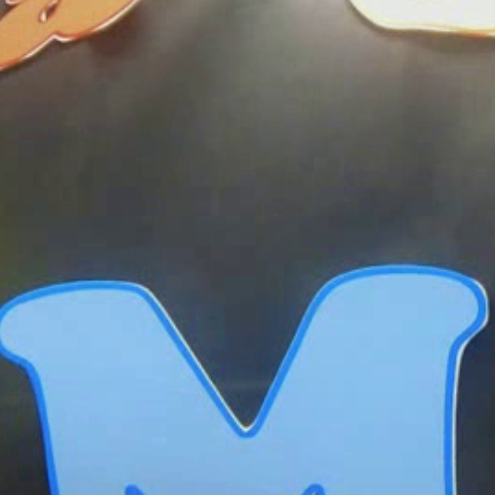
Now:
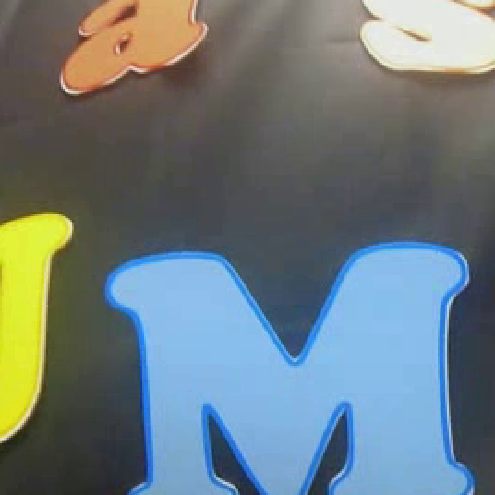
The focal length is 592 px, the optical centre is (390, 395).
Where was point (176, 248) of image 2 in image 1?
[89, 274]
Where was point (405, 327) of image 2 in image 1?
[398, 381]
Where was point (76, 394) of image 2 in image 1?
out of view
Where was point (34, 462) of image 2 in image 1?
out of view
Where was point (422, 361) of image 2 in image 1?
[418, 428]
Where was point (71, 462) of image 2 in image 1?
out of view
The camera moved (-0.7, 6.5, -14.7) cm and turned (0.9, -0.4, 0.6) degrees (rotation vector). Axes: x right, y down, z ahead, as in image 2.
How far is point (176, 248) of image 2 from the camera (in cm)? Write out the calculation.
In image 1: (89, 274)
Lens distortion: too large to triangulate
Depth ≈ 53.0 cm
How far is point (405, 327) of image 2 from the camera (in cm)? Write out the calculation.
In image 1: (398, 381)
Lens distortion: too large to triangulate
Depth ≈ 53.1 cm
